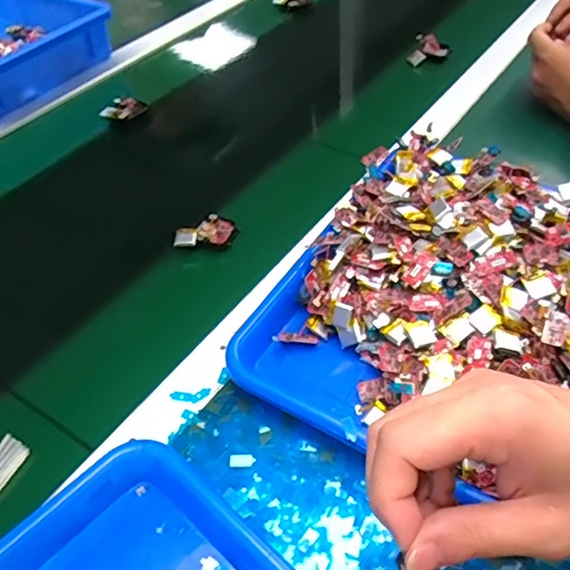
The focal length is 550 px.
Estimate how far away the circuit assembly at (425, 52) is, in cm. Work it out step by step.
Opposite edges: (408, 55), (449, 55)
Real size ≈ 5.7 cm
Size in pixels = 449 − 408 = 41 px
Distance from the camera = focal length × real size ÷ size in pixels = 550 × 5.7 ÷ 41 = 76.5 cm
